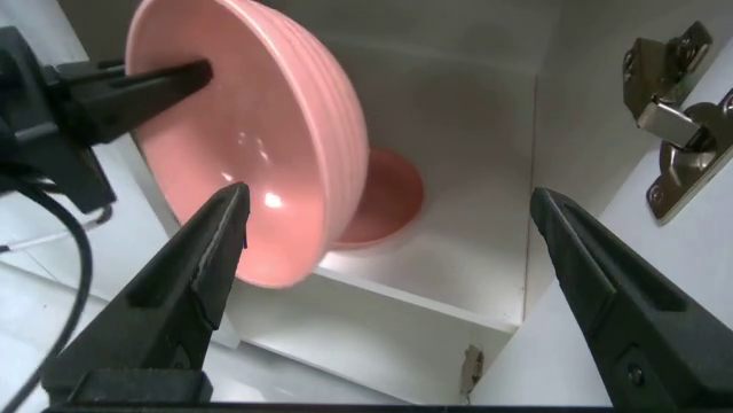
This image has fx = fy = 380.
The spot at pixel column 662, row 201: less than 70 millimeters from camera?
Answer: Nope.
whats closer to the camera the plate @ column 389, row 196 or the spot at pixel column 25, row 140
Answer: The spot at pixel column 25, row 140 is closer.
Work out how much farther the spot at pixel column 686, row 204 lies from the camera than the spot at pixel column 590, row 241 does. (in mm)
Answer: 38 millimeters farther.
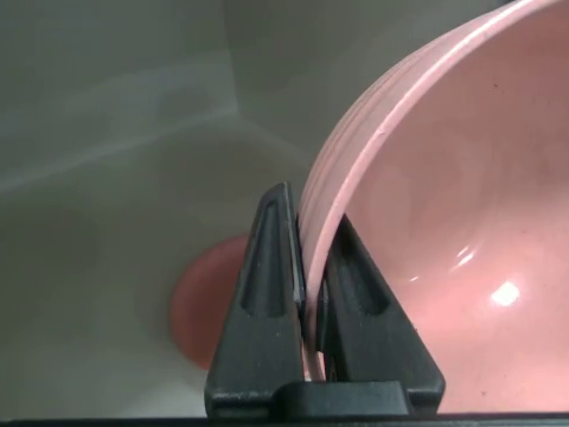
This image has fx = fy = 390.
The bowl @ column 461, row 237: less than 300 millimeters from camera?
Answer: Yep.
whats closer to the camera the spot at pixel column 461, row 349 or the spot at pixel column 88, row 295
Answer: The spot at pixel column 461, row 349 is closer.
